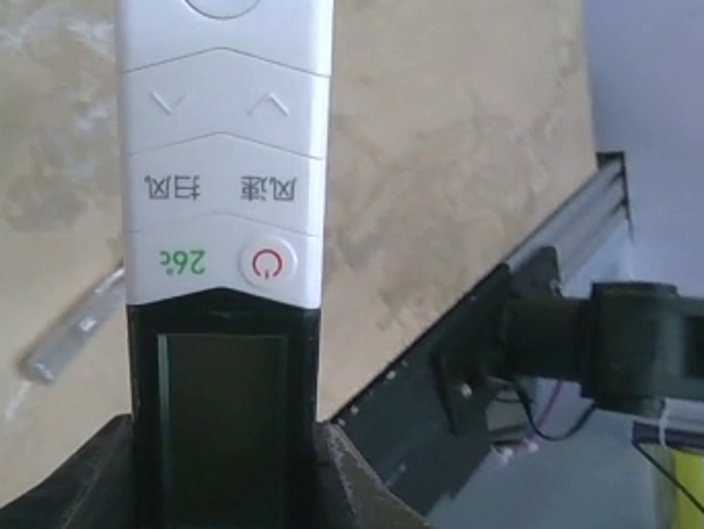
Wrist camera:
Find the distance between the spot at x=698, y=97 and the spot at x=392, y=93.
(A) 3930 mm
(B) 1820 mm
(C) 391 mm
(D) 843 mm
(C) 391 mm
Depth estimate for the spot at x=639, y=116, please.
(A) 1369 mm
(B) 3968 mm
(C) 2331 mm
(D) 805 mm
(D) 805 mm
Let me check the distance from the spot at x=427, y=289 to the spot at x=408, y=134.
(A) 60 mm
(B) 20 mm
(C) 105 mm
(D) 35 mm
(C) 105 mm
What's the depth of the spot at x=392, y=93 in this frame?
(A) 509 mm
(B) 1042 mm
(A) 509 mm
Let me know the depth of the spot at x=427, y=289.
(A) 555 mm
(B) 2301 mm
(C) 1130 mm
(A) 555 mm
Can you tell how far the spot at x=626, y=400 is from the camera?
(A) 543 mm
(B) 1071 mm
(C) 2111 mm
(A) 543 mm
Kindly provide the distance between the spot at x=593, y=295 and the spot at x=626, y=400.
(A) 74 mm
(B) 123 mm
(A) 74 mm
